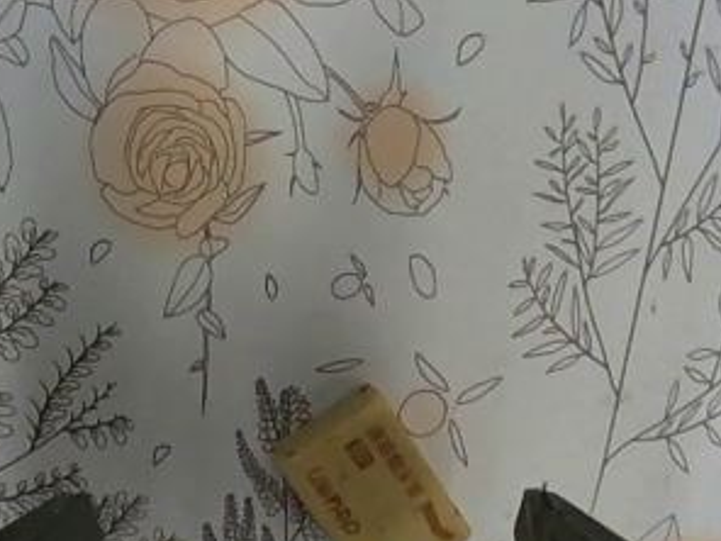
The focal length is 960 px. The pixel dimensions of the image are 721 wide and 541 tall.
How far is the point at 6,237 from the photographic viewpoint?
15.8 cm

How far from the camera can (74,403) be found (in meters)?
0.164

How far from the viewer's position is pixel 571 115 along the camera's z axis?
17.6 centimetres

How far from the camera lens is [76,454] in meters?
0.165

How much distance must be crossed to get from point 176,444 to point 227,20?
7.3 cm

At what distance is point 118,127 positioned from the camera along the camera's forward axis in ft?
0.524

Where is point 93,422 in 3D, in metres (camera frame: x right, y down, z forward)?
(-0.047, 0.027, 0.165)

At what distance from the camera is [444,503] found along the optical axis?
0.550ft

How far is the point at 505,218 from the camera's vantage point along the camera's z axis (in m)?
0.176

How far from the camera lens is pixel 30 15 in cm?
15.5

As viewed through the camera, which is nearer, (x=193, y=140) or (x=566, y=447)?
(x=193, y=140)

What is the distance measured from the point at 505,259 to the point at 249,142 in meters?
0.051

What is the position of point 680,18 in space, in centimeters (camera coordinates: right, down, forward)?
(5.6, -4.4, 17.8)

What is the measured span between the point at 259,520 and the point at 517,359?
0.057 metres

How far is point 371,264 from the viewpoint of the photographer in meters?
0.172

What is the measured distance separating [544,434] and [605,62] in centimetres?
6.9

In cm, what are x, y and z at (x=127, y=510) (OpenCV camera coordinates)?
(-4.2, 4.3, 16.8)

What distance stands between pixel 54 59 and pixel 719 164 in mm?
119
